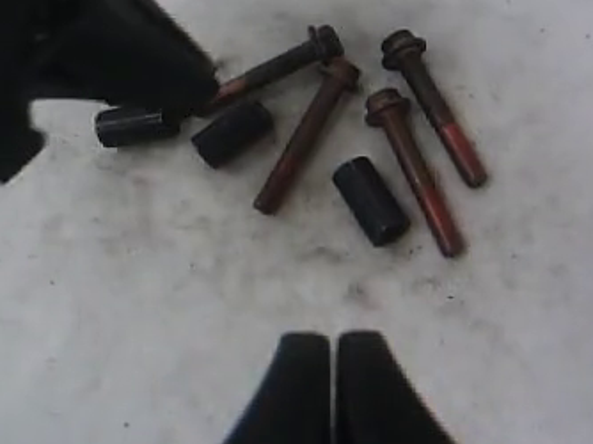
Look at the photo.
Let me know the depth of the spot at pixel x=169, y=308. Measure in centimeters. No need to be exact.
~38 cm
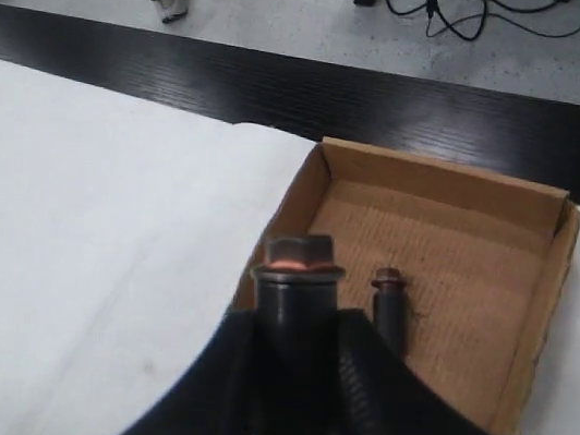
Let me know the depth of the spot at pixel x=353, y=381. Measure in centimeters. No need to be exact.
~9 cm
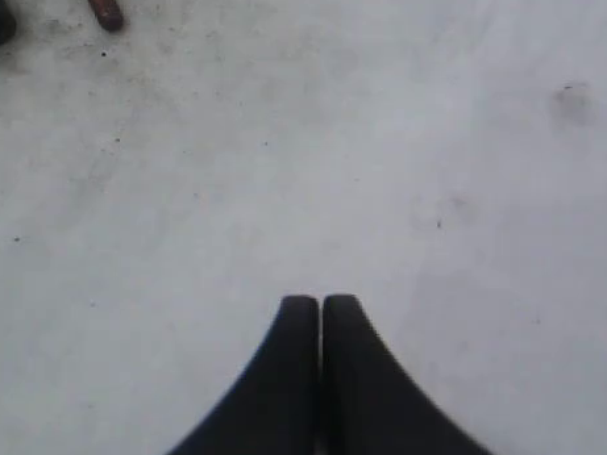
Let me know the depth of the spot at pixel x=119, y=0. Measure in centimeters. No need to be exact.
~26 cm
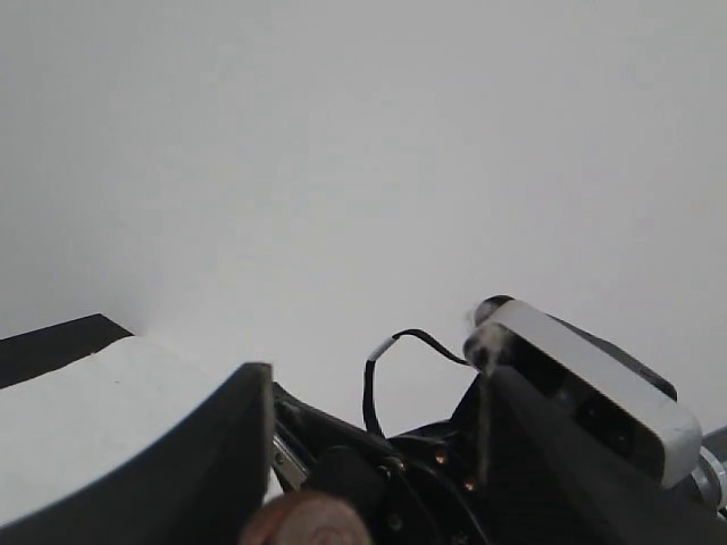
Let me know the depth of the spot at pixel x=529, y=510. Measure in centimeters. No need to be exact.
~9 cm
